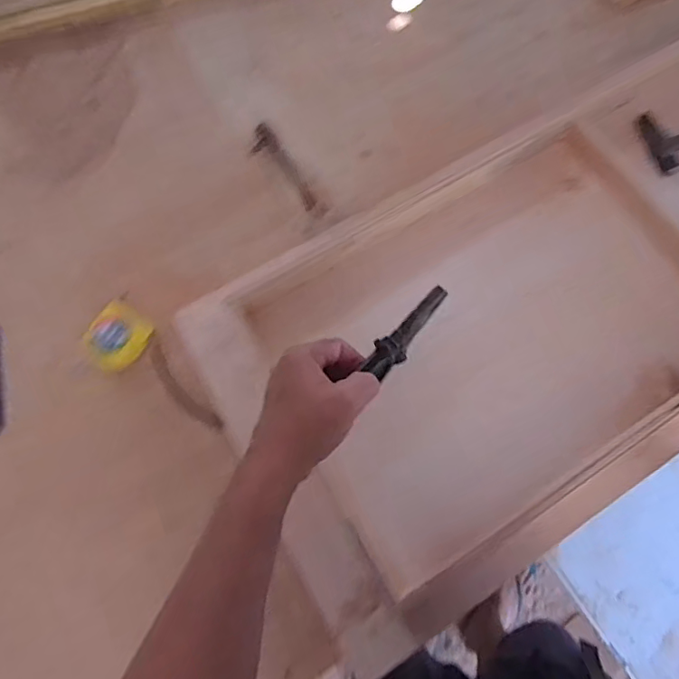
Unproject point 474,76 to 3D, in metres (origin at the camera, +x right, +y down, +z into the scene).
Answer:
(0.211, -0.410, 0.759)

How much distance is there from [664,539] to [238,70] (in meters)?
1.388

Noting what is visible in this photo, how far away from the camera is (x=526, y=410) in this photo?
0.738 metres

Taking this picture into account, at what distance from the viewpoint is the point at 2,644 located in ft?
1.998

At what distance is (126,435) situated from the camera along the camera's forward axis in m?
0.659

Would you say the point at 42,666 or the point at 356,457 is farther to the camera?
the point at 356,457

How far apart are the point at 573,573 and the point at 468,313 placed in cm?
86.2

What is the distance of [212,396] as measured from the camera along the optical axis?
656 mm

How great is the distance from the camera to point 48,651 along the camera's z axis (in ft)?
1.987

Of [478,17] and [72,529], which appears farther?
[478,17]

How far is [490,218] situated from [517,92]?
0.231 m

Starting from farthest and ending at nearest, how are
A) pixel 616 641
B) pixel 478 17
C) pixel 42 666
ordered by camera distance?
pixel 616 641
pixel 478 17
pixel 42 666

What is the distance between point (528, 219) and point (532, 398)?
256 millimetres

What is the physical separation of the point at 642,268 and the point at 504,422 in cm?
28.7

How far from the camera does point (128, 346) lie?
2.172 feet

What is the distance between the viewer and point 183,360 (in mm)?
673

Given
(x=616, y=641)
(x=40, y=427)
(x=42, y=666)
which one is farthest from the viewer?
(x=616, y=641)

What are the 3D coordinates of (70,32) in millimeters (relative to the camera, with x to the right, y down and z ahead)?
(-416, -487, 843)

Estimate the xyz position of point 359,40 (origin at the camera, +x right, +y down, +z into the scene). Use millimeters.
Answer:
(33, -463, 770)

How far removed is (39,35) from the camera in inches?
33.01

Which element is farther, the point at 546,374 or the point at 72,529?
the point at 546,374

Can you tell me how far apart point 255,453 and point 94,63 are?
2.406 feet

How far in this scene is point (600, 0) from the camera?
0.729 meters
